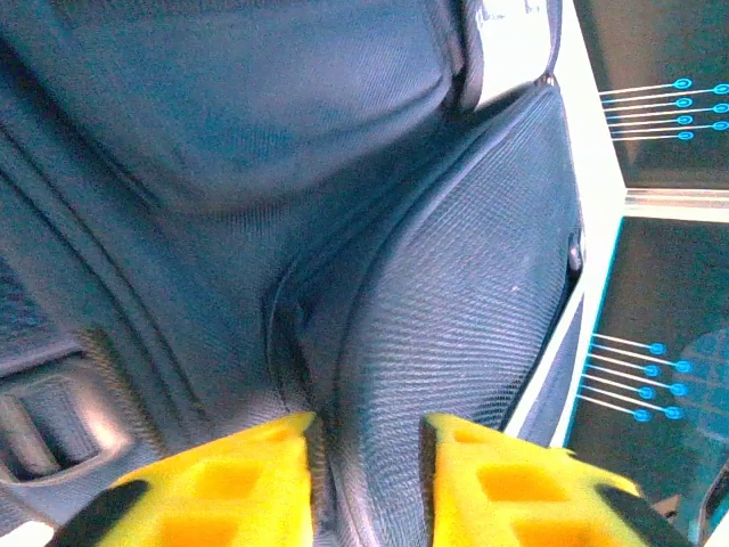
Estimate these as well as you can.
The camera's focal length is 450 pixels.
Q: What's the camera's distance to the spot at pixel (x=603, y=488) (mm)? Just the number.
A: 62
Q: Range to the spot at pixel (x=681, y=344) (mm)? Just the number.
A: 689
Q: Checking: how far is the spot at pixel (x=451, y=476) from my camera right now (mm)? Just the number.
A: 67
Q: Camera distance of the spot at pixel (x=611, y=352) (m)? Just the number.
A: 0.75
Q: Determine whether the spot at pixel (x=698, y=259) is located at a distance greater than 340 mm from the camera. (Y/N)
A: Y
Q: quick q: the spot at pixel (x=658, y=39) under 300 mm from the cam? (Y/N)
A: N
